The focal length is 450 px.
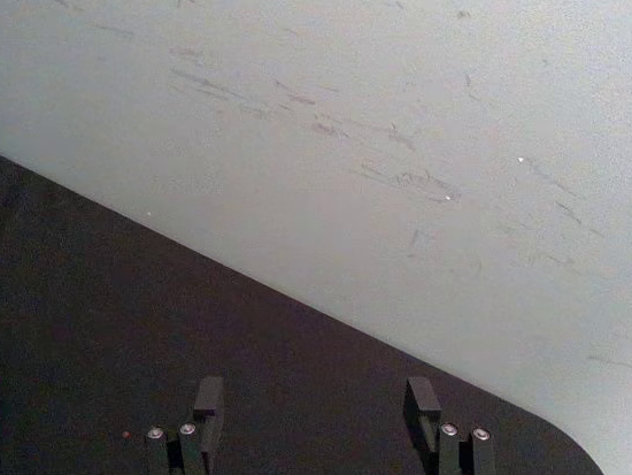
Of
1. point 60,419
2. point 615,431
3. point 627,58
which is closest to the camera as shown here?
point 60,419

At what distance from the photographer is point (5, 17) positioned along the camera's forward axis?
42.9cm

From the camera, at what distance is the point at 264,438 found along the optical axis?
12.16 inches

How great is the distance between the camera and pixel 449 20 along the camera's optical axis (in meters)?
0.345

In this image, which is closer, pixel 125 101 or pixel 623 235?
pixel 623 235

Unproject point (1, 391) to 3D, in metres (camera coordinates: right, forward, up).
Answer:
(-0.191, 0.261, -0.094)

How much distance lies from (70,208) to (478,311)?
0.400 m

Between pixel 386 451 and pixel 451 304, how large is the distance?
149 mm

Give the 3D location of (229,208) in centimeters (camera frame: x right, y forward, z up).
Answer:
(-8.5, 44.2, 2.8)

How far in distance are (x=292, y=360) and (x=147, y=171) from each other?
0.781 ft

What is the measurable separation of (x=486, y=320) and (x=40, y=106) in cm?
48.9

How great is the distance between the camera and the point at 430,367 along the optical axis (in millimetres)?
426

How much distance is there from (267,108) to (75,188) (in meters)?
0.238

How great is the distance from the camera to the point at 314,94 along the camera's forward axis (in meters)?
0.387

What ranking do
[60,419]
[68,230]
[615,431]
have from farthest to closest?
[615,431] > [68,230] > [60,419]

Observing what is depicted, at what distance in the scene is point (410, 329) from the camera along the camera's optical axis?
0.441m

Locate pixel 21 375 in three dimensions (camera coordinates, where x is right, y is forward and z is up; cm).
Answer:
(-18.7, 27.3, -8.7)

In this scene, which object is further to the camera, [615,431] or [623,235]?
[615,431]

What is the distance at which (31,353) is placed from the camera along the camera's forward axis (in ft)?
0.942

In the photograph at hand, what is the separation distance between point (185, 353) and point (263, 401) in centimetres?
6.9

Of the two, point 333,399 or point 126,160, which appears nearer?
point 333,399

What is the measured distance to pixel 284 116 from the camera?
399 millimetres

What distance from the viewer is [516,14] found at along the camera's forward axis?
13.16 inches
